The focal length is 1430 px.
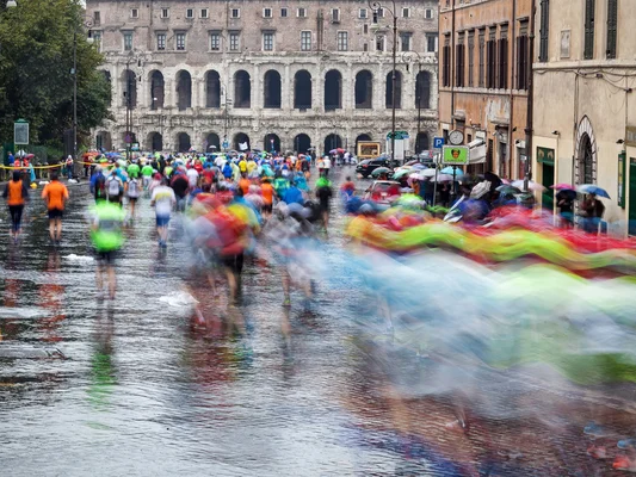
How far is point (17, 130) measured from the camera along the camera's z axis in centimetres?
6264

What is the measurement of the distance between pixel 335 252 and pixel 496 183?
1060 cm

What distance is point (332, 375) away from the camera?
15.9m

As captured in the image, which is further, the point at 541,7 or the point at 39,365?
the point at 541,7

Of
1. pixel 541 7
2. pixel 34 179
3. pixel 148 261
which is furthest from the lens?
pixel 34 179

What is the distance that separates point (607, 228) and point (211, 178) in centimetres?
1055

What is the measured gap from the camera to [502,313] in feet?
45.9

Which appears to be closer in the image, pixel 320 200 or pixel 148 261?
pixel 148 261

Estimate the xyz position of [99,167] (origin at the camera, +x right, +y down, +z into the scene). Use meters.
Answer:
(-5.86, -1.90, 38.33)

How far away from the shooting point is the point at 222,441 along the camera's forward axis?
12.5 m

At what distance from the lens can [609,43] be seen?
33123 millimetres

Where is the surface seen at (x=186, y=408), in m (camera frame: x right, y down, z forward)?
(-1.28, 1.65, 13.90)

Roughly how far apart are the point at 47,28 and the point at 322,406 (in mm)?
64818

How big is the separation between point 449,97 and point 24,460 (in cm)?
4707

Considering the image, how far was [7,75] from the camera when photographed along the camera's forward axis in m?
75.1

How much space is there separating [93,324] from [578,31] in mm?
20241

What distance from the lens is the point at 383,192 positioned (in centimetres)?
3699

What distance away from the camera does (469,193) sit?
38099 mm

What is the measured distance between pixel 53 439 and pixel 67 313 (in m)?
8.17

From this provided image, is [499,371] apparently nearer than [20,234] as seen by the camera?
Yes

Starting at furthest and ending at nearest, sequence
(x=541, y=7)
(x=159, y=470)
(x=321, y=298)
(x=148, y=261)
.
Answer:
(x=541, y=7) → (x=148, y=261) → (x=321, y=298) → (x=159, y=470)

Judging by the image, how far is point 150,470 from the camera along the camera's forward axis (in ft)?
37.6

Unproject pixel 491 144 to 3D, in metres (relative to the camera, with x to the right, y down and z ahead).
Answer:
(5.89, -3.19, 48.74)
